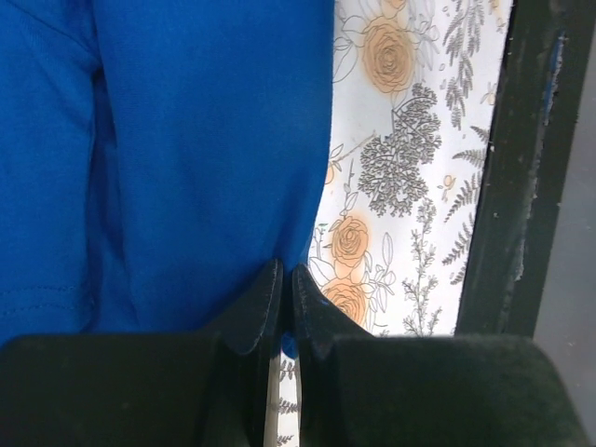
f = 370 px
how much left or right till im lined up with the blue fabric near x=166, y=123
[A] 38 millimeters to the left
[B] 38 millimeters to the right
A
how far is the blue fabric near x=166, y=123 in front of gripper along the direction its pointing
17 millimeters.
